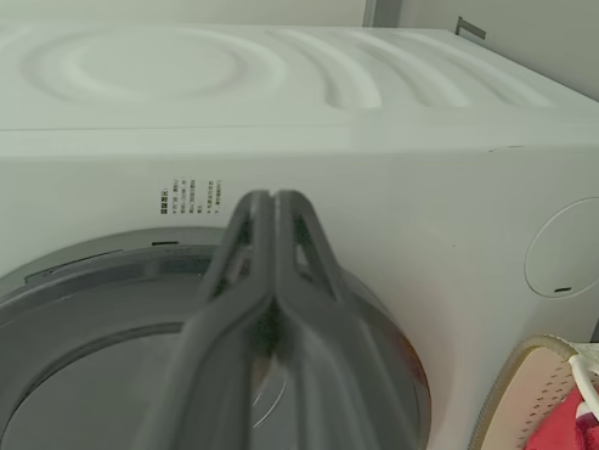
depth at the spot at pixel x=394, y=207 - 18.0 inches.
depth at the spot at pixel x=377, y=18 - 39.0 inches.
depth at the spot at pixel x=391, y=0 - 38.7 inches.
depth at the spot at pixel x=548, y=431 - 21.3 inches.
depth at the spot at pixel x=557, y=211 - 19.4 inches.
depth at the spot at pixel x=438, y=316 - 20.1 inches.
